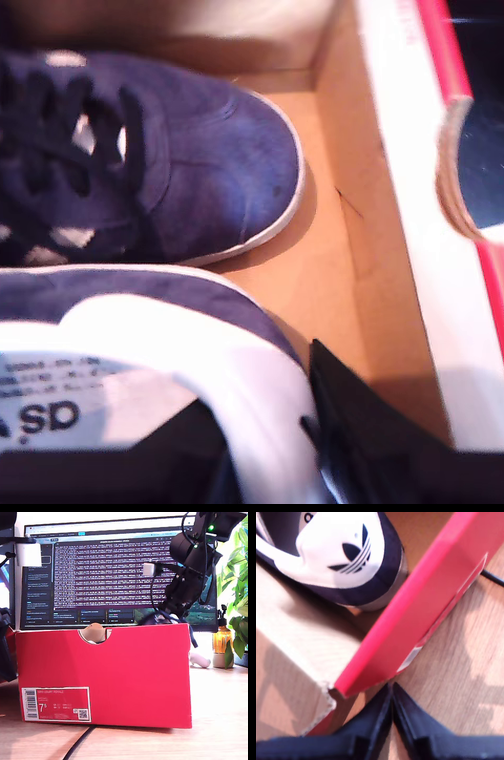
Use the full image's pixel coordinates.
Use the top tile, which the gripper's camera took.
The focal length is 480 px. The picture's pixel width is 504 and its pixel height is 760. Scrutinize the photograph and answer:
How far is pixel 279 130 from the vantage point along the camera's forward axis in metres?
0.201

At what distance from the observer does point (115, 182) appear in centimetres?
16.5

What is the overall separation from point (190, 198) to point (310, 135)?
4.02 inches

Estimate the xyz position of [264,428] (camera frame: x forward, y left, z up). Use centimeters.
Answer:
(9.0, -0.2, -3.3)

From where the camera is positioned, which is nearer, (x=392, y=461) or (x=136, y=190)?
(x=392, y=461)

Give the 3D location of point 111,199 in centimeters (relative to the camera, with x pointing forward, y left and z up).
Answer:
(16.3, 4.7, 1.7)

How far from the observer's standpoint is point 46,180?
0.509 ft

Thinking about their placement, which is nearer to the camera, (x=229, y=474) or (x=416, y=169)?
(x=229, y=474)

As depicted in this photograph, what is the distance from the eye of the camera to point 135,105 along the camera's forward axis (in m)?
0.176

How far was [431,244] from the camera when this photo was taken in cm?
16.0

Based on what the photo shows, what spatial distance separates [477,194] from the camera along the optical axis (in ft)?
0.850

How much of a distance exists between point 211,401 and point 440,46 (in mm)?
125

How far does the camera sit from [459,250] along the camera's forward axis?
5.74 inches

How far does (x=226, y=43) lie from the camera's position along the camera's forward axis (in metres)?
0.223

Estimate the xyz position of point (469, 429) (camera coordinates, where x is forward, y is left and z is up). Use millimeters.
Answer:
(149, -69, -56)

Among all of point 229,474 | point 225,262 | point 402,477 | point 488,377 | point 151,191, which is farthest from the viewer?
point 225,262

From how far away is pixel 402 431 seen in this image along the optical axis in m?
0.083

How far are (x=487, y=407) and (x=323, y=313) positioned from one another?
0.103 metres

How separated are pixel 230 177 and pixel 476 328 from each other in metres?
0.104

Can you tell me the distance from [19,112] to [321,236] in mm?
145

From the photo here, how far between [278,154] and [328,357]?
4.12 inches

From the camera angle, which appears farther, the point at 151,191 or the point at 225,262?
the point at 225,262

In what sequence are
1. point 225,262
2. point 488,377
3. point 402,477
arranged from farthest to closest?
point 225,262 > point 488,377 > point 402,477
